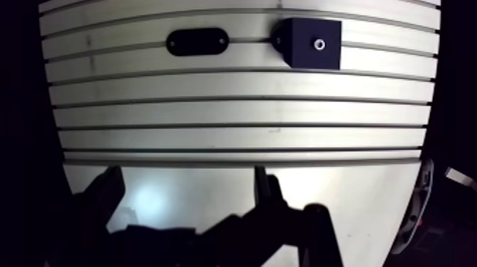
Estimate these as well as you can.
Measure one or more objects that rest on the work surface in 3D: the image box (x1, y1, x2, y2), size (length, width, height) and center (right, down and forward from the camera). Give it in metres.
black oval plate: [166, 28, 229, 56], [0.101, 0.043, 0.023], [-0.067, -0.151, 0.425] m

